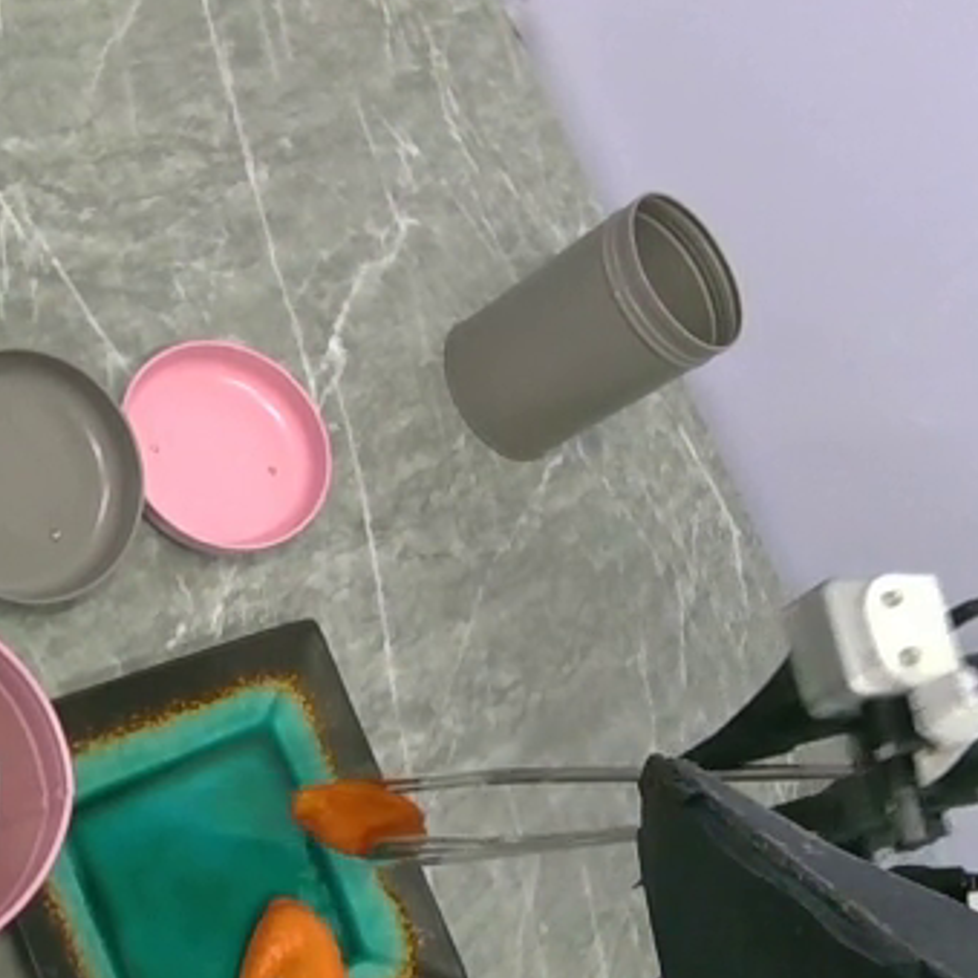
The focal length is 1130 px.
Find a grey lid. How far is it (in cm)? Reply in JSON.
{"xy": [24, 463], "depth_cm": 51.1}
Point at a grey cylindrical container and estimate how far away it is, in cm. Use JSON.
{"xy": [633, 304], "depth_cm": 62.1}
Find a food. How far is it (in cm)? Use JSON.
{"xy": [292, 953], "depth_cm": 50.7}
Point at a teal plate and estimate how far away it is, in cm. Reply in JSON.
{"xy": [197, 748], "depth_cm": 52.6}
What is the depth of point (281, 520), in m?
0.593
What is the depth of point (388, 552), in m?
0.658
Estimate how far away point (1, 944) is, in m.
0.455
